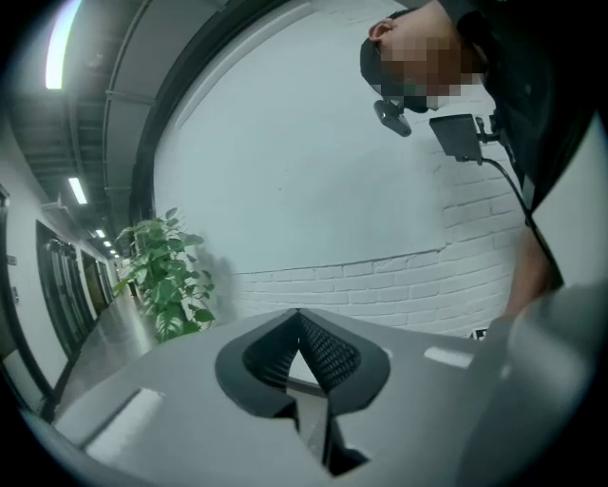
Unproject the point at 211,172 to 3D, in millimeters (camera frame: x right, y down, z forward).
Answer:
(-645, -483, 851)

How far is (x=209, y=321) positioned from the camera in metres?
0.810

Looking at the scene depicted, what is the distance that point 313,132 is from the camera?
0.508 m

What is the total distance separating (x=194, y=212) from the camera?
103.4cm

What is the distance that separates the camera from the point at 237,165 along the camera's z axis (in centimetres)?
72.5

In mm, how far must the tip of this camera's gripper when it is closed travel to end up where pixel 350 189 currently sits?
484

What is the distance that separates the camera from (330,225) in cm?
55.4

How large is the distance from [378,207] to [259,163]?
1.919 ft

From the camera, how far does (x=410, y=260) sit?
1.457 feet

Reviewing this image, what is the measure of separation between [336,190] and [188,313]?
1.185 meters

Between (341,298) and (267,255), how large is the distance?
1.363 feet

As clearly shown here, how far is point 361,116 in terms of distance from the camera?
41.6 centimetres

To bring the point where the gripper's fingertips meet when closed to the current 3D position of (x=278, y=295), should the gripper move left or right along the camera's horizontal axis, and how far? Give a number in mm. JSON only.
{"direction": "left", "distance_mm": 141}

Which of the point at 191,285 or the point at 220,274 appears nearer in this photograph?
the point at 191,285

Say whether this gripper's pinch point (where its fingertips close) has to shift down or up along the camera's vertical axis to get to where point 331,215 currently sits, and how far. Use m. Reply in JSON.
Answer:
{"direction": "up", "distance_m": 0.155}

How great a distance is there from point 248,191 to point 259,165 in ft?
0.498

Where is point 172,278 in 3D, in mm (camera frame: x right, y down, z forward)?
(-629, 176, 538)

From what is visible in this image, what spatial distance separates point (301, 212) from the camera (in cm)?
59.9

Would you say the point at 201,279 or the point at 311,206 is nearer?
the point at 311,206

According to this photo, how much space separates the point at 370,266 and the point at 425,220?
256mm

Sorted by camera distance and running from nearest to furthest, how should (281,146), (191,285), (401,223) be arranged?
(401,223), (281,146), (191,285)

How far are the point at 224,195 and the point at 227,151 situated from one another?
27.9cm

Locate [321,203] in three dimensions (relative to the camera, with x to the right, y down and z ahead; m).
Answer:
(0.071, -0.152, 0.553)

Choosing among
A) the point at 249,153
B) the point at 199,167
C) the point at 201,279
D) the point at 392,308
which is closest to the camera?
the point at 392,308

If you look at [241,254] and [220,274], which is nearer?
[241,254]

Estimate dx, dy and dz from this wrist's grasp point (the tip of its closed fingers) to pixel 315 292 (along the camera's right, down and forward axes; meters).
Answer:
(0.049, 0.182, 0.530)

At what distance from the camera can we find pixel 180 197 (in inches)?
45.84
